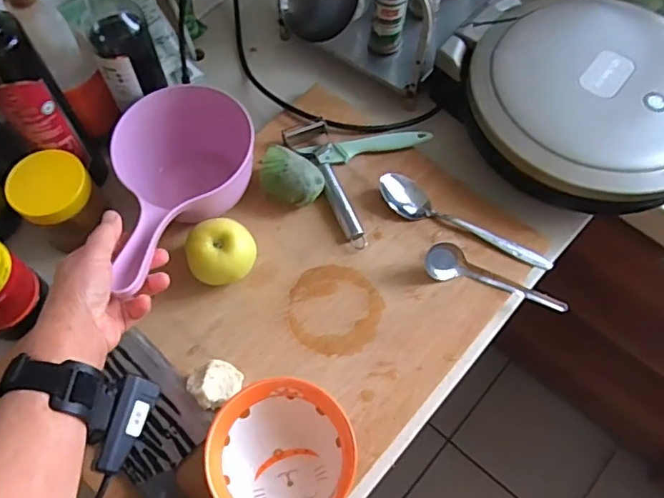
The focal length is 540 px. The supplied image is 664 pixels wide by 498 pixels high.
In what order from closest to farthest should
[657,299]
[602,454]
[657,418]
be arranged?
[657,299] < [657,418] < [602,454]

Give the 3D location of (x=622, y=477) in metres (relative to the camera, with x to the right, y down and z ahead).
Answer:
(0.593, 0.469, 1.117)

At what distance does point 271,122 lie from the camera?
67.4 cm

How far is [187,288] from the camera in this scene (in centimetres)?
55.9

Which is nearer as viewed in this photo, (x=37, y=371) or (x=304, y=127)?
(x=37, y=371)

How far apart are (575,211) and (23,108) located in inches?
22.62

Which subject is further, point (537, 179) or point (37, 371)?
point (537, 179)

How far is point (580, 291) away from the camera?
0.890 m

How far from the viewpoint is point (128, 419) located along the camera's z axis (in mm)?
375

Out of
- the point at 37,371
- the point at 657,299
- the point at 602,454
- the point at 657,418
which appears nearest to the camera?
the point at 37,371

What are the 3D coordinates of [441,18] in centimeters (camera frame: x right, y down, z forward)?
(15.5, -32.9, 79.0)

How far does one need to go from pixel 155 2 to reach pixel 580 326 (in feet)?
2.728

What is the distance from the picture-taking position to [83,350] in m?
0.366

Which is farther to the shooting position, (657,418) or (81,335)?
(657,418)

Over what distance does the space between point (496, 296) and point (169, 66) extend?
47.9 cm

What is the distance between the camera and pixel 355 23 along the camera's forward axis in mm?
744

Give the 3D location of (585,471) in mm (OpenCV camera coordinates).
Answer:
(533, 470, 1145)

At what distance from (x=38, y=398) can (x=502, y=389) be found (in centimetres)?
107.1

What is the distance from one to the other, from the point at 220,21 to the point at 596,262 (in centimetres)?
65.2

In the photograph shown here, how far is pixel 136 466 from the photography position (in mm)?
477

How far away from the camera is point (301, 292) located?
567mm

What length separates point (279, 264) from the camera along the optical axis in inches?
22.78

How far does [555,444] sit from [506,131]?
84.8 centimetres
